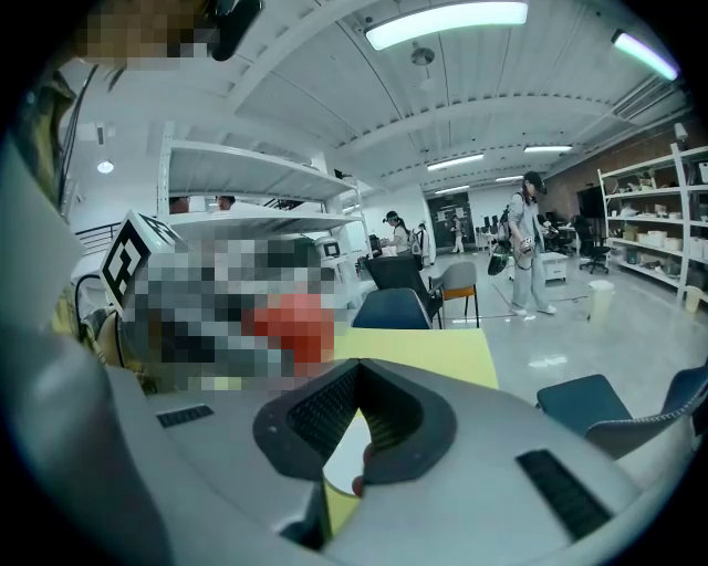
Q: Find the distance between the spot at (239, 173) and the camera. I need it in centimeters. Answer in JSON.
A: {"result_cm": 98.1}
Q: How do the spot at (447, 322) and the spot at (382, 301) compare, which is closer to the camera? Answer in JSON.
A: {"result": "spot at (382, 301)"}
Q: Estimate depth: the spot at (447, 187). I need it in centimeters. Answer in JSON.
A: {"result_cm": 487.3}
Q: At what distance from the camera does the spot at (284, 216) appear? I need it in centimeters. Answer in JSON.
A: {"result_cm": 106.9}
Q: So how far away from us is the spot at (479, 369) in this picture? I need it in centimeters. Answer in JSON.
A: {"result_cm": 32.6}
Q: Estimate the camera's range to the spot at (378, 274). I need it in centimeters. Answer in JSON.
A: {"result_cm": 133.9}
Q: How much is the distance from the spot at (382, 301) to the spot at (479, 369)? I need it in centimeters. Answer in JSON.
A: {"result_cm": 63.6}
